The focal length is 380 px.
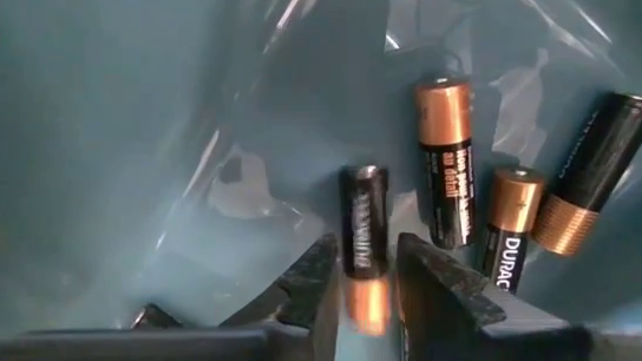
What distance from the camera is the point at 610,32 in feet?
0.33

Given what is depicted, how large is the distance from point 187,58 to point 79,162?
4.7 centimetres

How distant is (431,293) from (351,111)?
0.184 ft

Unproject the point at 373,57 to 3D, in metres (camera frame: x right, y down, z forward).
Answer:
(0.014, -0.034, 0.104)

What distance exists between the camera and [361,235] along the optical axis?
0.11 meters

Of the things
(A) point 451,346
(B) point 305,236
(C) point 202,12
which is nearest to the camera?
(A) point 451,346

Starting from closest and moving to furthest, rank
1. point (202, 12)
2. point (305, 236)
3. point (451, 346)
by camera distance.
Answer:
point (451, 346) < point (202, 12) < point (305, 236)

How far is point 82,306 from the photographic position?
138 millimetres

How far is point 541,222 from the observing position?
0.12 m

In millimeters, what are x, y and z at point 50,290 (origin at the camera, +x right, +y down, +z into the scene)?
(-94, 38, 136)

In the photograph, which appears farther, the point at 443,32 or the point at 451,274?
the point at 443,32

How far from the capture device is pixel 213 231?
12.6cm

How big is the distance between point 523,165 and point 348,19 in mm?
68

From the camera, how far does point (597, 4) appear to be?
98 millimetres

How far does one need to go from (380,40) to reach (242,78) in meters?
0.04

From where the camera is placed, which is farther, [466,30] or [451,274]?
[466,30]

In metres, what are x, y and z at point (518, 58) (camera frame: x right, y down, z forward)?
(0.055, -0.034, 0.104)

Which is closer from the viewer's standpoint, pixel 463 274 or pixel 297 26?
pixel 463 274

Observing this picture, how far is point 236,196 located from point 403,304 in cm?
5.9

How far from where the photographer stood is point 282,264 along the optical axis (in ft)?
0.43

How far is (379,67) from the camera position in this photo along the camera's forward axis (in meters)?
0.10

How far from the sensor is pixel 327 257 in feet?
0.28

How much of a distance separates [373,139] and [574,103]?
59 millimetres
